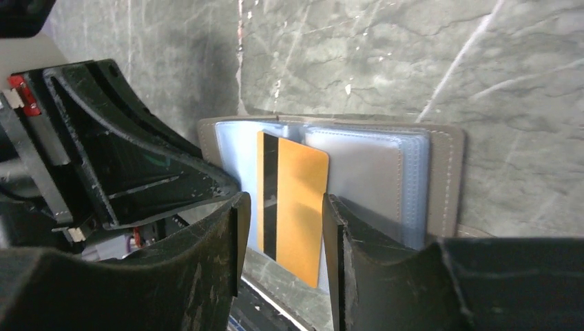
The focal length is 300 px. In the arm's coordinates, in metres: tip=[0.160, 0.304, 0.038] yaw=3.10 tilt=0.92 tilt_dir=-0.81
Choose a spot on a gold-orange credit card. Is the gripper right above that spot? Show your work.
Gold-orange credit card: pixel (293, 165)
Going straight down, the gripper lands at: (313, 190)
Error right in the image ≈ -0.015 m
Error up in the image ≈ 0.012 m
Image right, in the arm's axes = (cos(yaw), sin(yaw)) = (cos(3.10), sin(3.10)) = (-0.999, 0.042)
Image up, in the arm's axes = (-sin(yaw), cos(yaw)) = (-0.042, -0.999)
Move = error right · image right + error up · image up = -0.015 · (-0.999, 0.042) + 0.012 · (-0.042, -0.999) = (0.014, -0.013) m
Target = tip + move = (0.160, 0.304) + (0.014, -0.013) = (0.174, 0.291) m
Length of the move = √(0.014² + (-0.013)²) = 0.019 m
Lined up (within 0.02 m)? 0.019 < 0.02, so yes
